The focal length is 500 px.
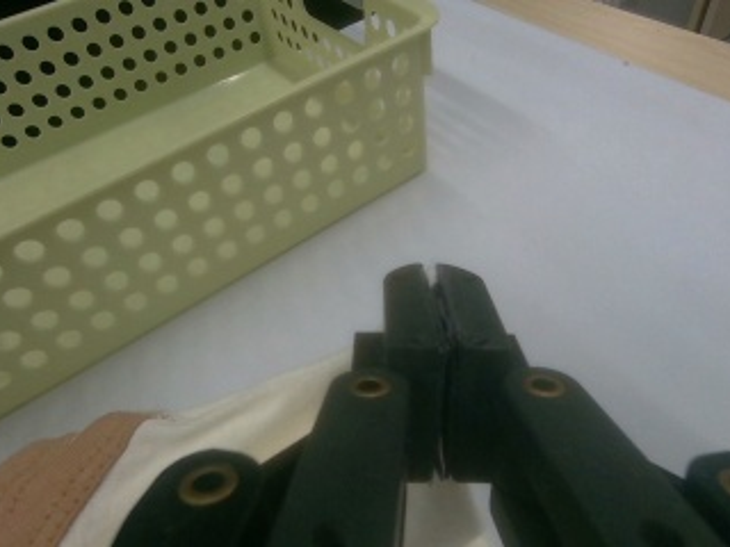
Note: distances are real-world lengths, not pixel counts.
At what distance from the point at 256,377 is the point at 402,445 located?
0.530 feet

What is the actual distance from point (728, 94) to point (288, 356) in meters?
0.32

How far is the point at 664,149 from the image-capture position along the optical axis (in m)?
0.26

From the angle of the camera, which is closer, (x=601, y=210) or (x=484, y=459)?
(x=484, y=459)

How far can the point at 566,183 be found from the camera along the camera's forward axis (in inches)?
10.00

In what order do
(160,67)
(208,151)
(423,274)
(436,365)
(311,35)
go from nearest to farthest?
(436,365), (423,274), (208,151), (311,35), (160,67)

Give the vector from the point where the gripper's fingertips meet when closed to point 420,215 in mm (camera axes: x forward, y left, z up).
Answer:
(145, -16, 37)

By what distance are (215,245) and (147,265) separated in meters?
0.03

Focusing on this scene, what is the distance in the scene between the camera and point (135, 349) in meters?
0.23

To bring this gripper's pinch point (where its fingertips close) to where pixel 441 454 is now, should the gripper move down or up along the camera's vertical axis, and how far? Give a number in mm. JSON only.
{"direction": "down", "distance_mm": 24}

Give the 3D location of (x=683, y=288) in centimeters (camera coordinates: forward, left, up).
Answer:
(20.3, -13.4, -0.6)

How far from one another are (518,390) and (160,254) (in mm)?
181

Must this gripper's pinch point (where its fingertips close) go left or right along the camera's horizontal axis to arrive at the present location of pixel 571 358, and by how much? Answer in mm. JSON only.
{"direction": "right", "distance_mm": 68}

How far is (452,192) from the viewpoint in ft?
0.86

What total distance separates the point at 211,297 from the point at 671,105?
10.97 inches

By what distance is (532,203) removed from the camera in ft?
0.82

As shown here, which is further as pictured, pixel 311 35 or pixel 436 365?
pixel 311 35

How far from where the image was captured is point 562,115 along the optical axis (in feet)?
0.95

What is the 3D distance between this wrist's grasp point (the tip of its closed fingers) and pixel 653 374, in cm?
12.2

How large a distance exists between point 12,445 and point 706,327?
28.7cm

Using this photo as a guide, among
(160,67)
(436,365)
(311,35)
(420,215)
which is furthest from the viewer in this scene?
(160,67)

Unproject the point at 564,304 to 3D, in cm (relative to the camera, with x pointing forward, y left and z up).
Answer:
(20.8, -8.5, -1.3)

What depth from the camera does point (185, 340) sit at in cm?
23.1

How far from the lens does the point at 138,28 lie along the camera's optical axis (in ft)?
1.10

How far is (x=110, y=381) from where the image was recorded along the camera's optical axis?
22.3 cm

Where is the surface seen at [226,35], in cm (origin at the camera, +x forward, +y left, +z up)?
(36.3, 10.0, 17.3)
